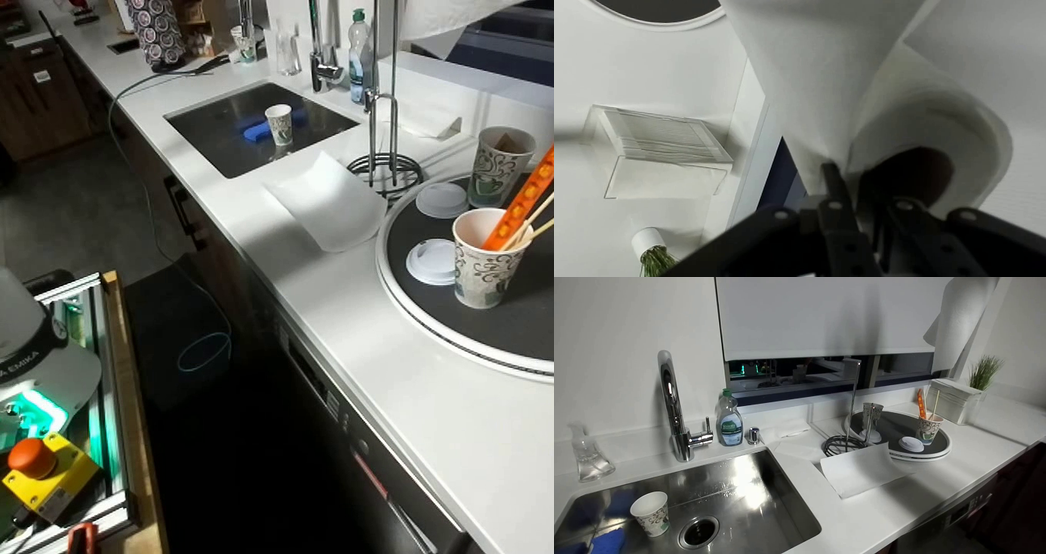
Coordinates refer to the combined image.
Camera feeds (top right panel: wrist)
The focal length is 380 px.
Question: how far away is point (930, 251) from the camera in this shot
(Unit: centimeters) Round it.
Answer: approximately 10cm

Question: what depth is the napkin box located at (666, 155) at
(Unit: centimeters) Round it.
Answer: approximately 75cm

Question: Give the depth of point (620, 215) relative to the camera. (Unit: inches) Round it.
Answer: approximately 38in

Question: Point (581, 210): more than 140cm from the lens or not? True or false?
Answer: false

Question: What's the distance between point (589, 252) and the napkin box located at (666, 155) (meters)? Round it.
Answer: approximately 0.45m

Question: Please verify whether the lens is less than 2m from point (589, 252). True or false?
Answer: true

